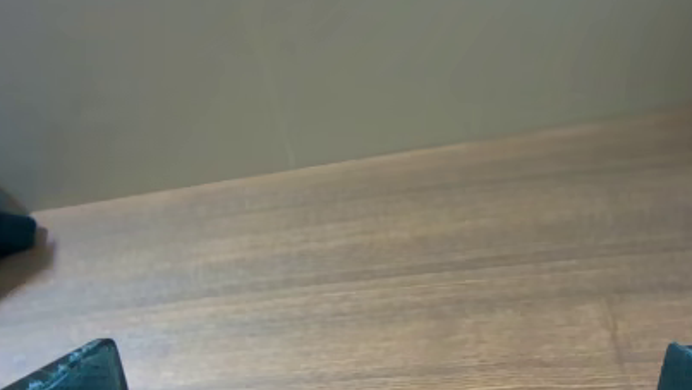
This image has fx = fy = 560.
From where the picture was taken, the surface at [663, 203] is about 16.3 in away.
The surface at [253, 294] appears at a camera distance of 18.3 in.
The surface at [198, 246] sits 22.2 in from the camera.
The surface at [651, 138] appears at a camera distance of 19.9 in.
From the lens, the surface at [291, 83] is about 24.0 in away.
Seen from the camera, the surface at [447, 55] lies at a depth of 22.3 in.
